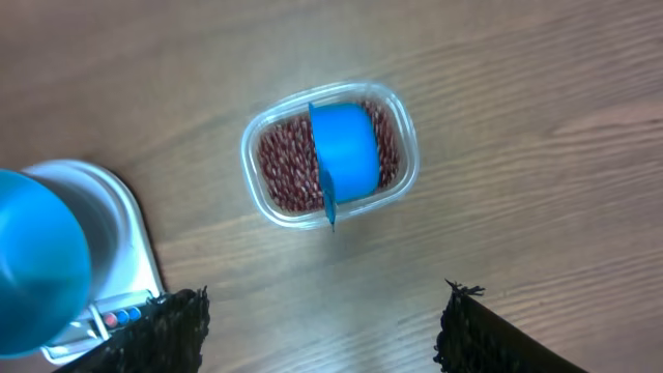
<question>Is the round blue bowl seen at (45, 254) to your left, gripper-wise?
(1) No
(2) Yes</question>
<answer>2</answer>
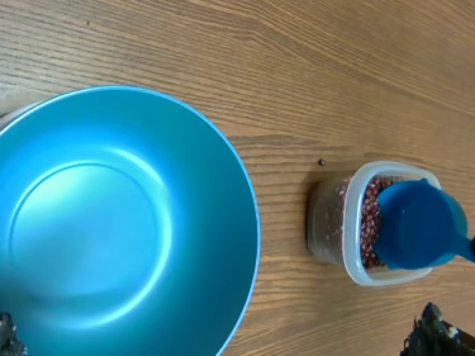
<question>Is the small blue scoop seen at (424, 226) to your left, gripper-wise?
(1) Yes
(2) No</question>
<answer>2</answer>
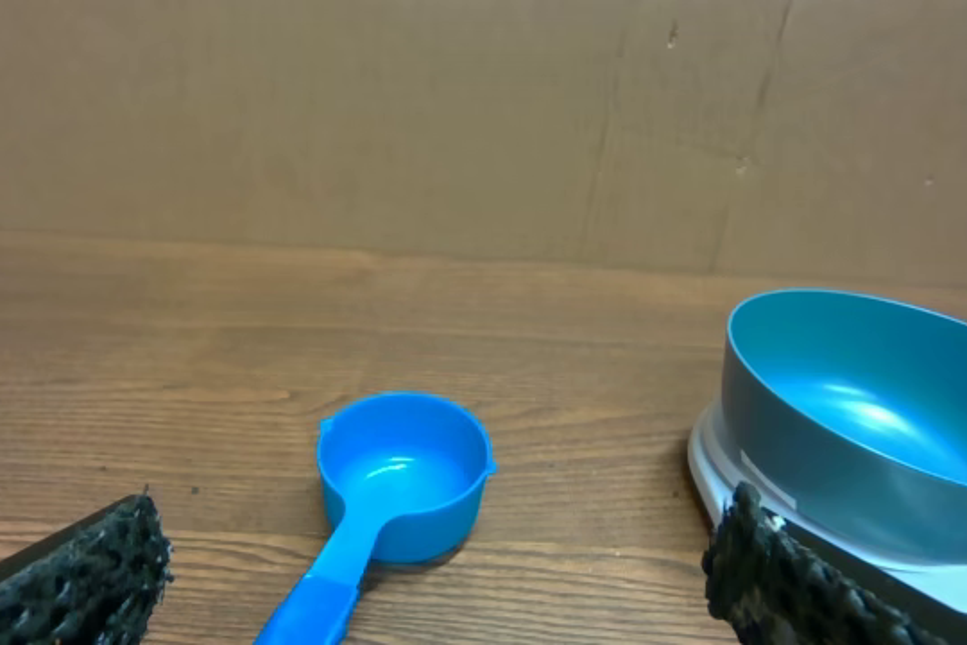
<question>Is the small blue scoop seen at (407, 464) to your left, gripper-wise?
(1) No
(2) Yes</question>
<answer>2</answer>
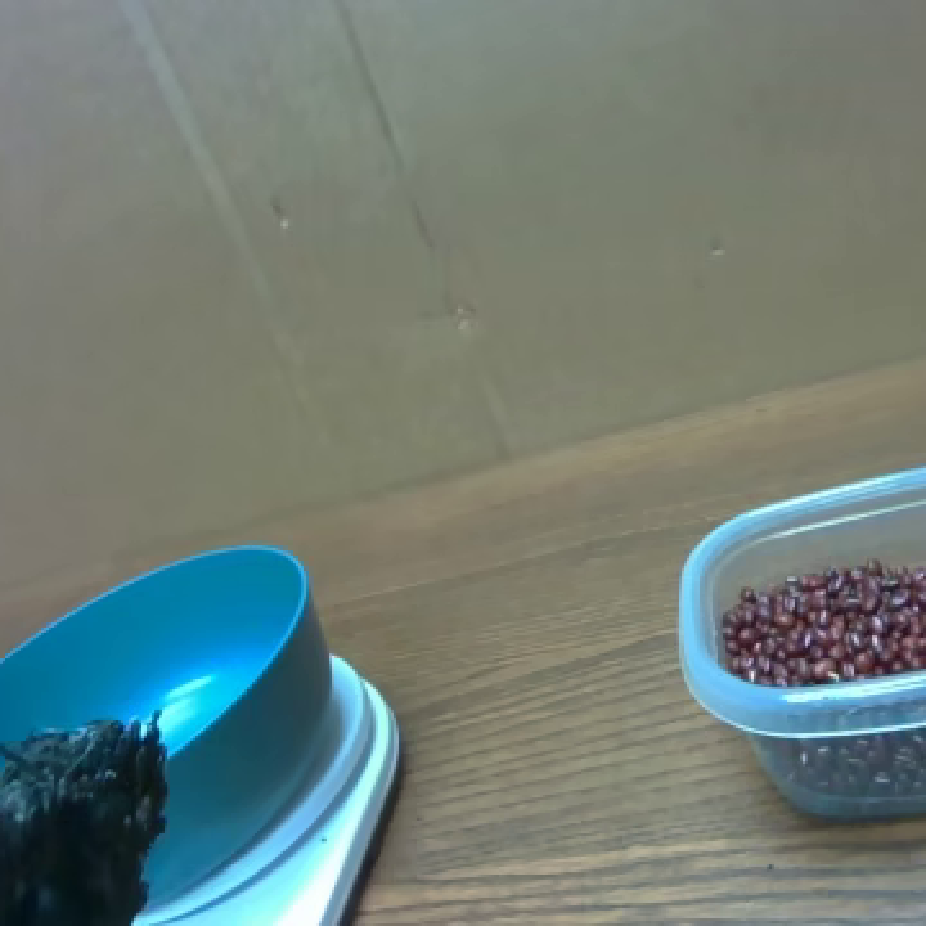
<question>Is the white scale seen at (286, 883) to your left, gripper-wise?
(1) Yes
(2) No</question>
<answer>1</answer>
